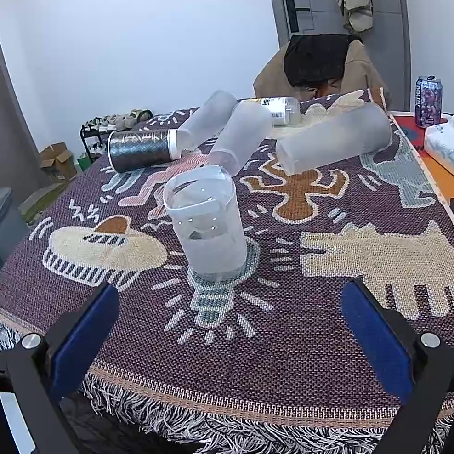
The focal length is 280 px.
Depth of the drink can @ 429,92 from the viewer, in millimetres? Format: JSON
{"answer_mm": 451}
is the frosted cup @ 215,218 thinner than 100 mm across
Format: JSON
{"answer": true}
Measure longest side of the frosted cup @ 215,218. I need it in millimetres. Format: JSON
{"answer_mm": 117}
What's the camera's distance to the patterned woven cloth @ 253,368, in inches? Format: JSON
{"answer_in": 8.1}
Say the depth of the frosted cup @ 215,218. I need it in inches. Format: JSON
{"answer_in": 9.6}
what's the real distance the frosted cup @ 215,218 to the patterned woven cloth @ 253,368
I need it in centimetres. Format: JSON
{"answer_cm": 13.3}
